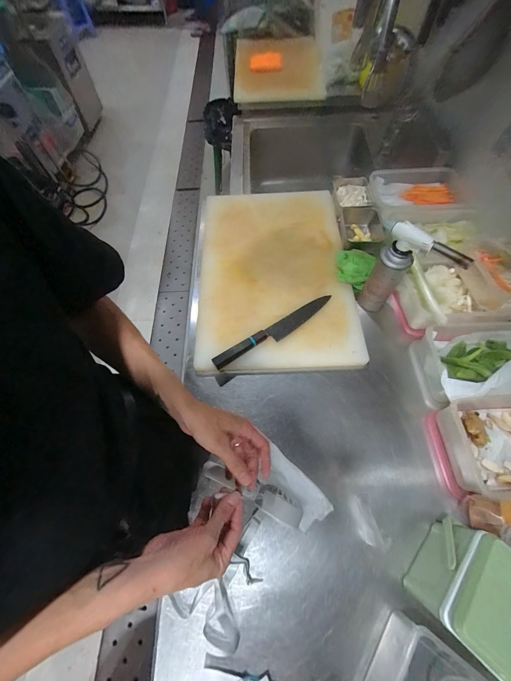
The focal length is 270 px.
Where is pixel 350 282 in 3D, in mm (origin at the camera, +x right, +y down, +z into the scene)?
(243, -149, 690)

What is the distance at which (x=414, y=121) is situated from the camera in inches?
37.02

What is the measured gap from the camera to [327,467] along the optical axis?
53.3 cm

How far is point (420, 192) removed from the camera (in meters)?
0.826

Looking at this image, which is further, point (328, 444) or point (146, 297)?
point (146, 297)

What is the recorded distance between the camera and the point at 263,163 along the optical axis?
1.311 metres

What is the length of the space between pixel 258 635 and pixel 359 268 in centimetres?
72.8

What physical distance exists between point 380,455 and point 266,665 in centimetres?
38.1

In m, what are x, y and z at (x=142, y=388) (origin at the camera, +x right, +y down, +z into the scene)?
(-0.172, 0.073, 0.408)

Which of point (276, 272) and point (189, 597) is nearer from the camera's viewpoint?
point (189, 597)

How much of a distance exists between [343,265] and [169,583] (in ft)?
2.205

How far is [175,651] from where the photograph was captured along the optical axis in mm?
415

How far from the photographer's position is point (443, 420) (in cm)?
55.5

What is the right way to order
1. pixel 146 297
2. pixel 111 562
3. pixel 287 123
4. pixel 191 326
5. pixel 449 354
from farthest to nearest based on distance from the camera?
pixel 146 297, pixel 191 326, pixel 287 123, pixel 449 354, pixel 111 562

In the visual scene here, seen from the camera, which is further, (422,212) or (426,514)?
(422,212)

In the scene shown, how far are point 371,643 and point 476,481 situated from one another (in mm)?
315

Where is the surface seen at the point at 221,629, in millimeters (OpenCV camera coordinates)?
(-54, 455, 422)

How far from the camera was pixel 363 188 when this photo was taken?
0.805 meters

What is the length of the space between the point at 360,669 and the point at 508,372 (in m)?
0.565

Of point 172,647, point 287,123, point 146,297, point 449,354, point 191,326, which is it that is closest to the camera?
point 172,647

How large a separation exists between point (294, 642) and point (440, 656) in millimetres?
219

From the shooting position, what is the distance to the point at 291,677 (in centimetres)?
39.7

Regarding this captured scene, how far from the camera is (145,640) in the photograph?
1.008m
